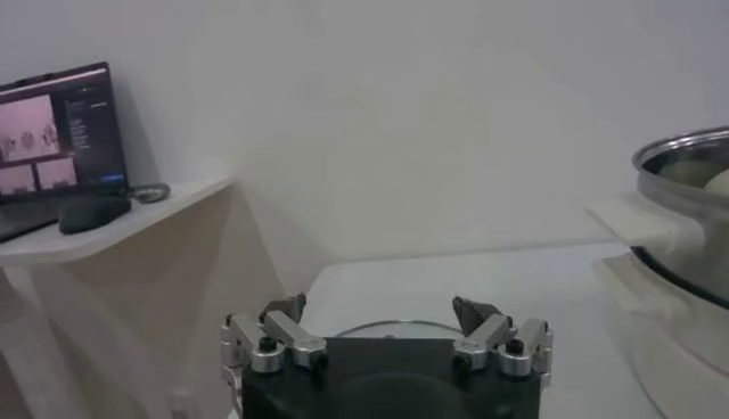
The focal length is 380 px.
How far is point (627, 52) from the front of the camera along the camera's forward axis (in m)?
0.548

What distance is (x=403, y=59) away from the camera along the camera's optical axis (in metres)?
0.623

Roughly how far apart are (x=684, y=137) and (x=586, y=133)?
23.5cm

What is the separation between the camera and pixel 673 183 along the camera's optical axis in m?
0.254

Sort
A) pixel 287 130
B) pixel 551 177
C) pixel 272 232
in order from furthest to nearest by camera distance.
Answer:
pixel 272 232 > pixel 287 130 > pixel 551 177

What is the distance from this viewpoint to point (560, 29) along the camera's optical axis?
558 millimetres

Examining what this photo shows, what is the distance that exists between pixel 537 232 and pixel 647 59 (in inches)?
12.00

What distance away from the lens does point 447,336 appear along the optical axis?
18.74 inches

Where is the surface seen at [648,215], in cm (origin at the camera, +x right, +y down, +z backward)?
(20.5, 0.3, -26.9)

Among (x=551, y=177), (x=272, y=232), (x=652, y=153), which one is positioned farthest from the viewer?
(x=272, y=232)

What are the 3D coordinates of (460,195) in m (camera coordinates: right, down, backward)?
(0.168, -0.028, -0.666)

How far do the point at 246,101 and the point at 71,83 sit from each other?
0.373 m

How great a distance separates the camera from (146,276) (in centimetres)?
91.4

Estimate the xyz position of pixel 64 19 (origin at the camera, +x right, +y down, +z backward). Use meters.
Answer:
(-0.609, -0.385, -0.749)

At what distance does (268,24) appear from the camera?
0.657 m

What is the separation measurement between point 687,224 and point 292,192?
0.618 metres

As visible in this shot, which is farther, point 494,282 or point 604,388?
point 494,282

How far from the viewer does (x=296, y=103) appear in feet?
2.255

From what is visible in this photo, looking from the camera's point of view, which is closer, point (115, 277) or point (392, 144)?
point (392, 144)

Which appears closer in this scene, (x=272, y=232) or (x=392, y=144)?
(x=392, y=144)

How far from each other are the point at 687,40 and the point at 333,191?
1.945 ft

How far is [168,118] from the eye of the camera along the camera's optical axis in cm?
76.0

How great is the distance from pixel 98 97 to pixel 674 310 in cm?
93.8
